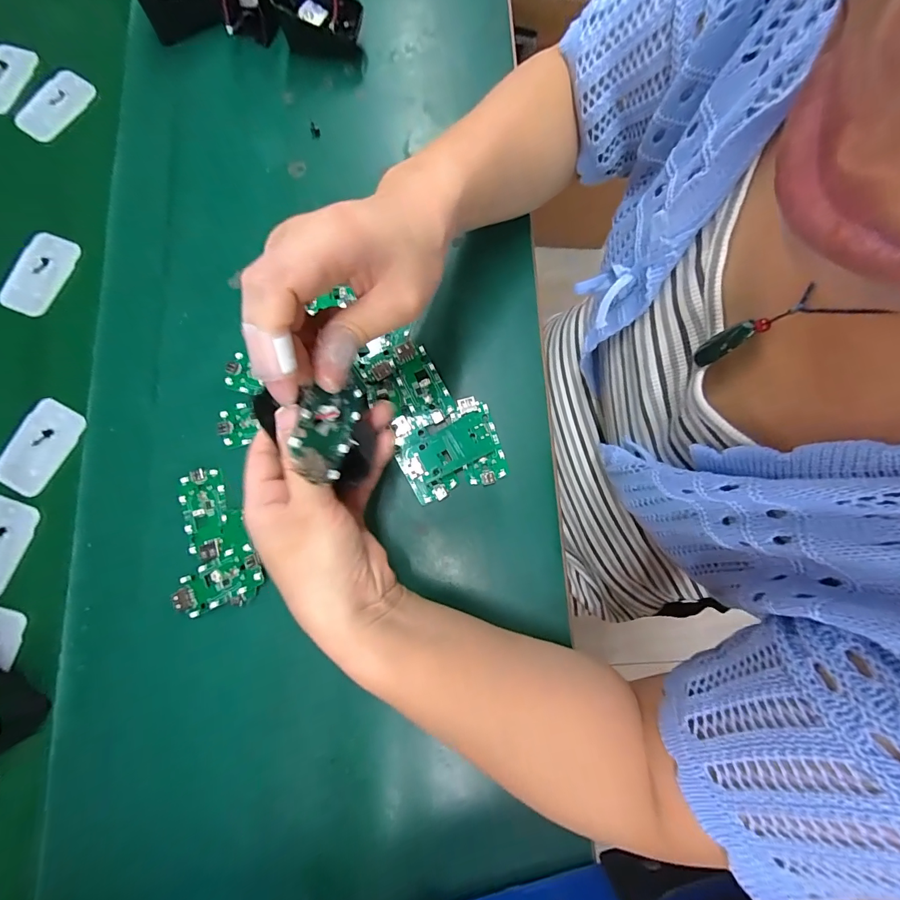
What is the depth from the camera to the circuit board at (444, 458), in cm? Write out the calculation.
Edge pixels: (399, 467), (498, 434)
Actual size parallel to the image plane: about 7.5 cm
Size in pixels = sqrt((498 - 399)^2 + (467 - 434)^2) = 104 px
Focal length: about 410 px
Distance = focal length * actual size / size in pixels = 410 * 7.5 / 104 = 29.6 cm
